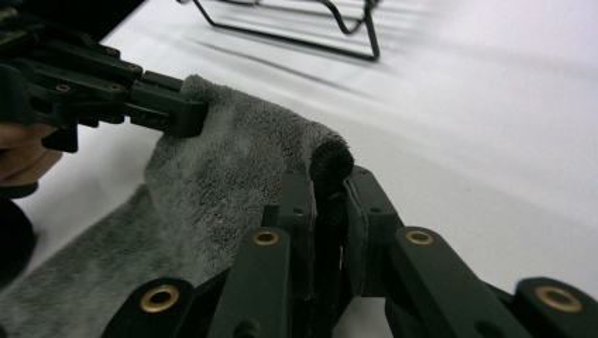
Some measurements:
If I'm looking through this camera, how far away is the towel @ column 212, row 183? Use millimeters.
roughly 159 mm
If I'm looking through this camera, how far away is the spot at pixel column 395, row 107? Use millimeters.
roughly 179 mm
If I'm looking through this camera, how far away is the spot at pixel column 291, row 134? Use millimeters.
roughly 118 mm
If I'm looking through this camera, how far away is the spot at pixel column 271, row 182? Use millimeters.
roughly 123 mm
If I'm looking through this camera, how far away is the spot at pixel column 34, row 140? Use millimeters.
roughly 155 mm
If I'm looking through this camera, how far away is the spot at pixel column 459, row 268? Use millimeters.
roughly 59 mm
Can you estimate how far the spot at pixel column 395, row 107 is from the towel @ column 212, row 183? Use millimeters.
roughly 113 mm
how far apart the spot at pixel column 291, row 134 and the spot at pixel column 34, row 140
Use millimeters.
roughly 137 mm
